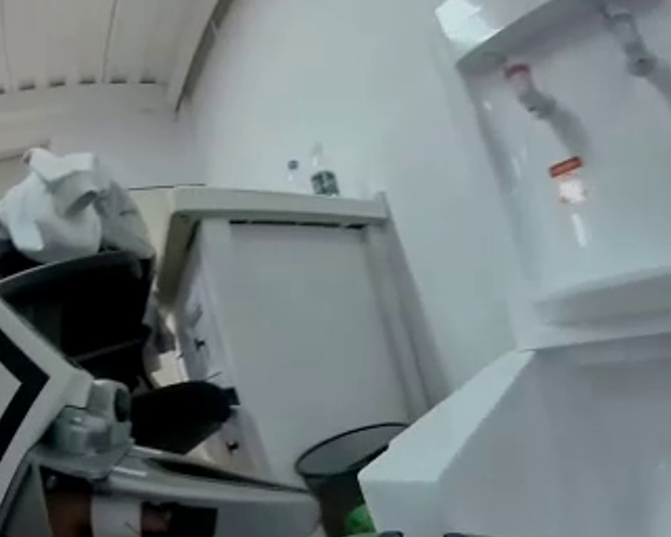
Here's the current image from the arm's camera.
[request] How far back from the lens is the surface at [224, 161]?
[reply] 1842 mm
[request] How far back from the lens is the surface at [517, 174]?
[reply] 308 mm
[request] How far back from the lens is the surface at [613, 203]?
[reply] 225 mm
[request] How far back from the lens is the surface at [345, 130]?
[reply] 926 mm
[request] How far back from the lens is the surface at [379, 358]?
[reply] 733 mm
